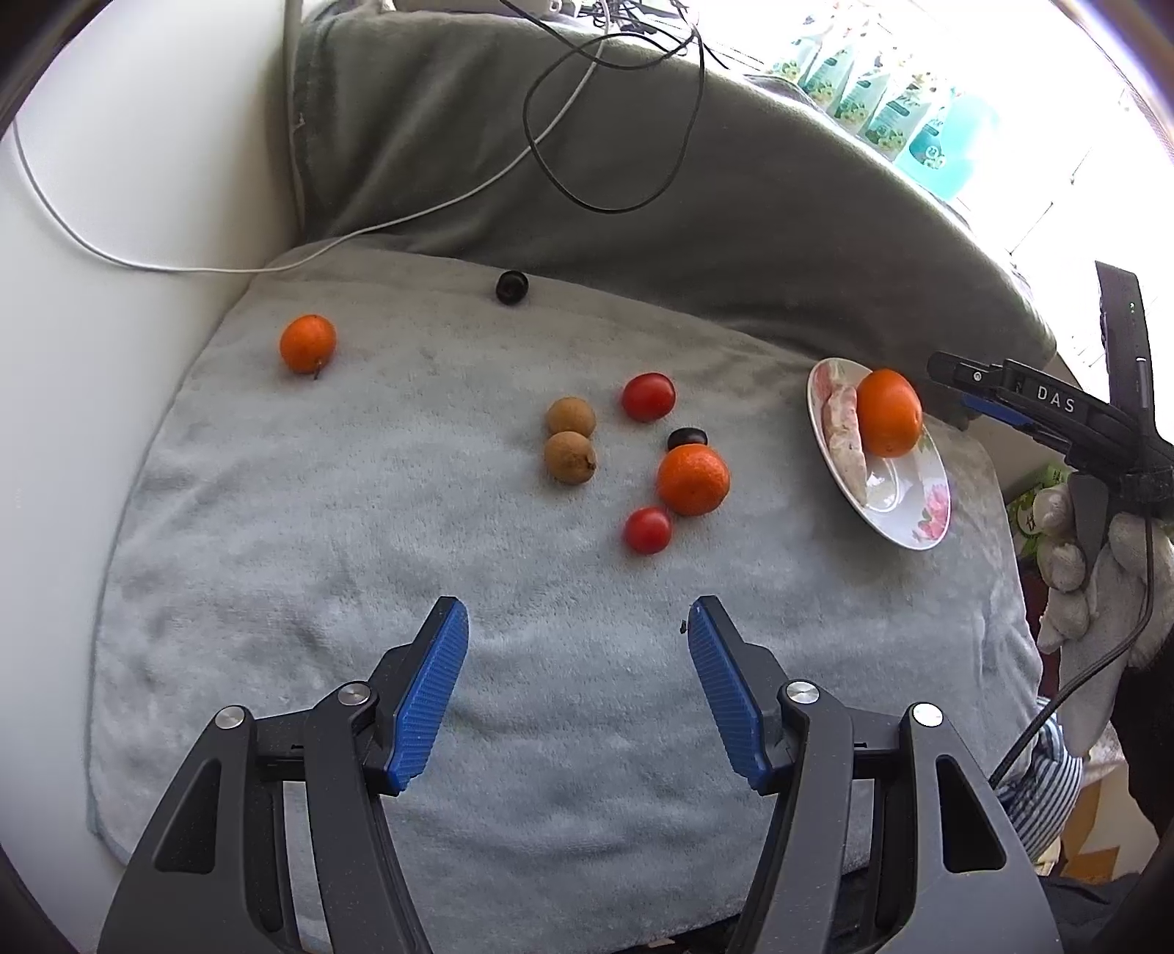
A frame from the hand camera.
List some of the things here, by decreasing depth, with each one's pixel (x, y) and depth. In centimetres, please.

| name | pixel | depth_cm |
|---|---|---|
| white floral plate | [908, 500] | 31.7 |
| red cherry tomato | [647, 398] | 27.1 |
| brown longan fruit | [574, 414] | 25.5 |
| brown longan fruit | [570, 458] | 24.2 |
| red cherry tomato | [648, 530] | 23.4 |

